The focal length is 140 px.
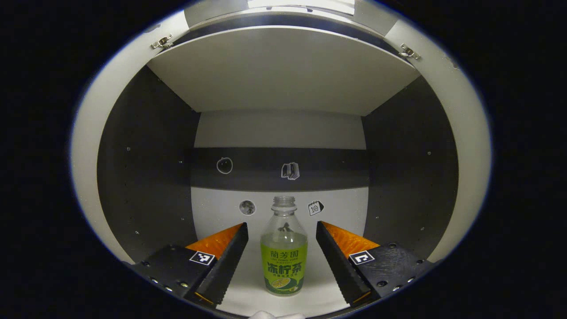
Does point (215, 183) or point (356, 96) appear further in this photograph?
point (215, 183)

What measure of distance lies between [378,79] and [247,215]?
0.444 metres

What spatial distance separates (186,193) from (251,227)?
0.619 feet

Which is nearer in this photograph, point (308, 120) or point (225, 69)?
point (225, 69)

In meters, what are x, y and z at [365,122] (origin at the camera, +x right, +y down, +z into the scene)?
(0.230, -0.130, 0.358)

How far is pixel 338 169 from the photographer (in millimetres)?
355

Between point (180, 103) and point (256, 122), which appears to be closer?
point (180, 103)

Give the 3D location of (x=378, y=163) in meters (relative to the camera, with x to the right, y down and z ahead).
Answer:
(0.233, 0.003, 0.310)

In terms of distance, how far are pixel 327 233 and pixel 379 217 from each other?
0.869 feet

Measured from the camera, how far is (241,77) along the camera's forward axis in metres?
0.207

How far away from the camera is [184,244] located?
0.221m

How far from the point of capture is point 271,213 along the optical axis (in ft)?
1.066

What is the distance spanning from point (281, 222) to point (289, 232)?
17 millimetres

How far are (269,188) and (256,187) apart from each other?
0.104 feet

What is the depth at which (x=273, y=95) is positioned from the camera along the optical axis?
0.281 meters

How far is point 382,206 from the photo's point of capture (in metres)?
0.280

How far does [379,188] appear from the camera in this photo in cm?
29.9

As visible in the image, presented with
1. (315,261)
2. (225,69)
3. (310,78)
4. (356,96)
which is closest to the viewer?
(225,69)

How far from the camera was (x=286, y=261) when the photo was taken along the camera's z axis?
0.126 metres

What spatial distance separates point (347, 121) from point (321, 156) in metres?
0.146

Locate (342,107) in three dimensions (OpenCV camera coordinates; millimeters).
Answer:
(145, -159, 327)

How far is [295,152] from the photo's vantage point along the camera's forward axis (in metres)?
0.347

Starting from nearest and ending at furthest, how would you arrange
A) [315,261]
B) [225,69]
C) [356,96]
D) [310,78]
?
[225,69] → [310,78] → [356,96] → [315,261]
